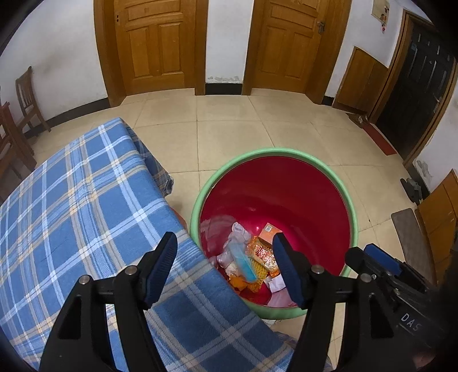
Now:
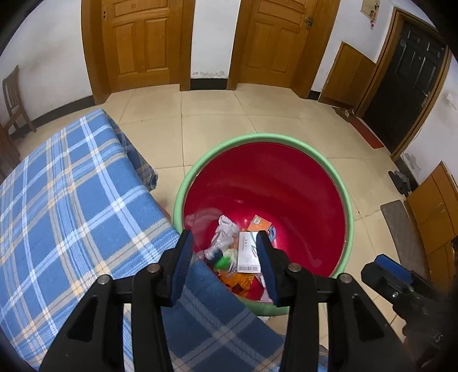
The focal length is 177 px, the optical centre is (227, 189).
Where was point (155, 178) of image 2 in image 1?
[171, 184]
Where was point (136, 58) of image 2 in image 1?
[151, 62]
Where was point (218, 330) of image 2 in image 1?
[226, 330]
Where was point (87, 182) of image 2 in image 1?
[108, 192]
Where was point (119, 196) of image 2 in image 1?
[141, 208]
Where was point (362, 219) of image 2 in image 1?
[373, 227]
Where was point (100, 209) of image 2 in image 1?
[122, 219]
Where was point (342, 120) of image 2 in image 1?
[355, 126]
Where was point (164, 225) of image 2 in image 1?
[182, 236]
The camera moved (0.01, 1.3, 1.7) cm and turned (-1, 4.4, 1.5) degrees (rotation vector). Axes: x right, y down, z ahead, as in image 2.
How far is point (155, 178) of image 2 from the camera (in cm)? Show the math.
Match in image 1: (171, 184)
Lens distortion: small
Corrected for the turn = (171, 184) rotated by (1, -4.4, -1.5) degrees = (155, 182)
Shift in y = 182 − 178 = 4 px, too small to triangulate
Estimated depth ≈ 54.7 cm
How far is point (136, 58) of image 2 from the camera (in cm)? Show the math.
Match in image 1: (151, 62)
Lens distortion: too large to triangulate
Estimated depth ≈ 117.9 cm
